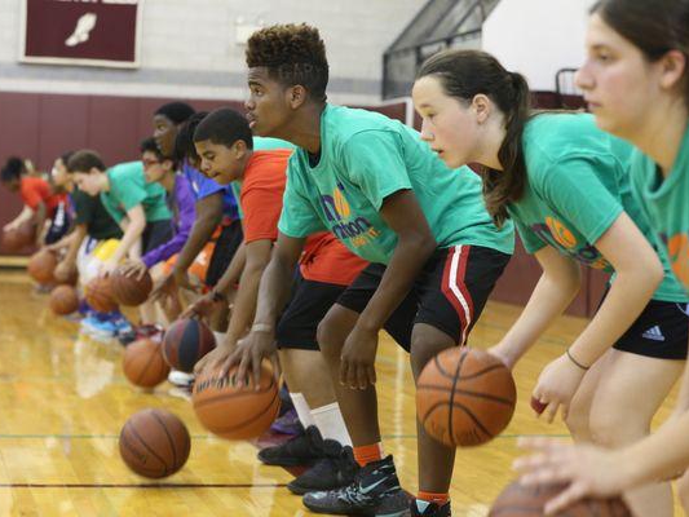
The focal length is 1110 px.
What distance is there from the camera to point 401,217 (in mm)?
3568

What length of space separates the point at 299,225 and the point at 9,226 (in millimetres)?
10994

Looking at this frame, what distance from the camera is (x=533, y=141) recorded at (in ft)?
9.53

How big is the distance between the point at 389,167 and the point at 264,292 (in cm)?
77

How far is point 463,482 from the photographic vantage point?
185 inches

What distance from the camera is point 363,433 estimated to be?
13.8 ft

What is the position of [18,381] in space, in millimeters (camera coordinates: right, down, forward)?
(-2117, 802, 7167)

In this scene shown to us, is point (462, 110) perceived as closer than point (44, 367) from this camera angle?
Yes

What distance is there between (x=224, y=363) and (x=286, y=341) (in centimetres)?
99

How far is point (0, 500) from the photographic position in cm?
429

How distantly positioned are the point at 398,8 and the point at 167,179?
378 inches

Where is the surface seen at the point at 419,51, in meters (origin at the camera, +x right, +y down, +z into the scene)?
(1.03, -2.86, 15.31)

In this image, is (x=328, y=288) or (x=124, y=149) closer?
(x=328, y=288)

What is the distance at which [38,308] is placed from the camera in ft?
39.2

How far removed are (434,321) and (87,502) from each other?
5.40ft

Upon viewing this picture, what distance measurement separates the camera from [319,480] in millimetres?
4522

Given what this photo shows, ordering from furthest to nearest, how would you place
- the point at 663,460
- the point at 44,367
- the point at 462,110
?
the point at 44,367, the point at 462,110, the point at 663,460

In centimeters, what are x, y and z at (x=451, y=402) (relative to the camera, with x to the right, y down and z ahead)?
(29, 38, 295)

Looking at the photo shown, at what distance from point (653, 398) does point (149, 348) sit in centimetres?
427

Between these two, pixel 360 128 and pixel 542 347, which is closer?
pixel 360 128

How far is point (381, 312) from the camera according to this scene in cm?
349

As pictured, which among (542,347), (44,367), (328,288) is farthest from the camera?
(542,347)

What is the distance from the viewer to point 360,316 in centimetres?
383
